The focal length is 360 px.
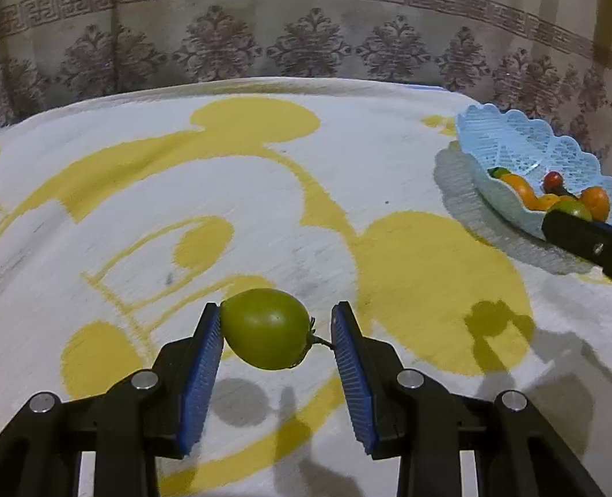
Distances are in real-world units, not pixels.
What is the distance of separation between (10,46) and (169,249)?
0.456 metres

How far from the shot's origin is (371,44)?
530 mm

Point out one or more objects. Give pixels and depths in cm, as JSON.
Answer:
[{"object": "table", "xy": [109, 199], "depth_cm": 26.9}, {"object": "green egg-shaped fruit", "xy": [267, 329], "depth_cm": 10.8}]

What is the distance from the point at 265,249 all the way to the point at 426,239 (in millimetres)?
131

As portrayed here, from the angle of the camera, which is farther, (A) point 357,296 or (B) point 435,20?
(B) point 435,20

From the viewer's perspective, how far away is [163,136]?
0.344 m

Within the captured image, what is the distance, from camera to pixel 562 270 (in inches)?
10.06

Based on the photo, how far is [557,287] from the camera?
0.795 feet

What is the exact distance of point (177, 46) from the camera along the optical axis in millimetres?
437

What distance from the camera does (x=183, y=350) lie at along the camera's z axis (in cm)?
8.7

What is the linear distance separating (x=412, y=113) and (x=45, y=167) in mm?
441

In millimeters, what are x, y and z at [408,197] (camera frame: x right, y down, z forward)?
(95, -46, 315)

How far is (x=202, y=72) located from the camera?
492mm

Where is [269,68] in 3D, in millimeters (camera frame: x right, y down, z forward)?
(-56, -289, 515)

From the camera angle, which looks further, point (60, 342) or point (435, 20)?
point (435, 20)

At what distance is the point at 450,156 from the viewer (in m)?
0.362

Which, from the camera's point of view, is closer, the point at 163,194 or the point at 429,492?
the point at 429,492

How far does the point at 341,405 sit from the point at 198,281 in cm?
12.3
